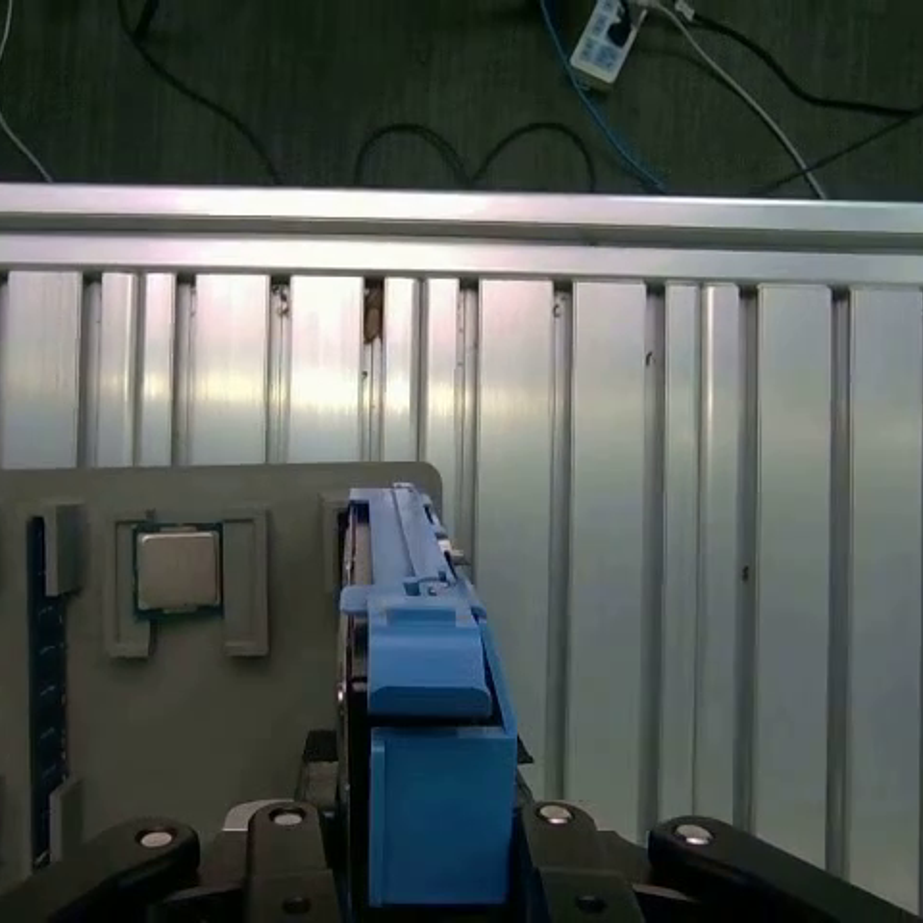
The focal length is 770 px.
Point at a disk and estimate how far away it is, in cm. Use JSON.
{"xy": [412, 654], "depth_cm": 11.1}
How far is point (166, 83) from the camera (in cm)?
118.0
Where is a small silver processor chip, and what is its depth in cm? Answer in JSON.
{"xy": [175, 570], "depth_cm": 30.3}
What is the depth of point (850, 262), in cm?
32.2
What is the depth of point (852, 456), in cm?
32.3
